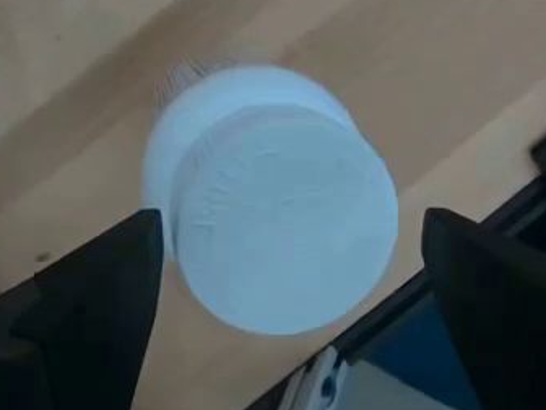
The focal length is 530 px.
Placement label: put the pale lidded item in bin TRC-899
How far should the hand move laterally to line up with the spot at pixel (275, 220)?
0.004m left
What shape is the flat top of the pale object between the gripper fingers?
Round, like a circle
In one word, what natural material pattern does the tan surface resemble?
Woodgrain
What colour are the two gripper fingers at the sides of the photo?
Black
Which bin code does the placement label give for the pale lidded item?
TRC-899
